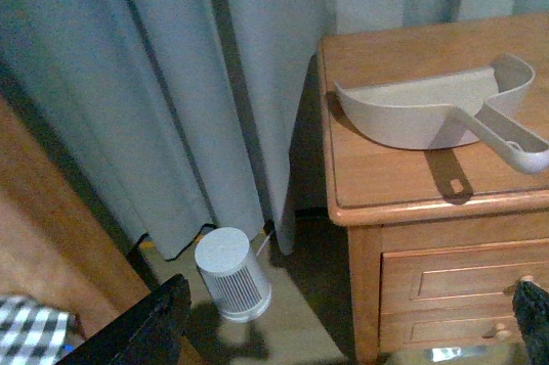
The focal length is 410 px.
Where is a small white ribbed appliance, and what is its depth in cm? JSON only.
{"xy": [239, 287], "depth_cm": 79.9}
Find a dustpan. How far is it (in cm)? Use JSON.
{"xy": [453, 109], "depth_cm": 39.0}
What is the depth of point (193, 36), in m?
0.631
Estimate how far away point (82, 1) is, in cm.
59.5
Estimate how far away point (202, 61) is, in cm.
66.2
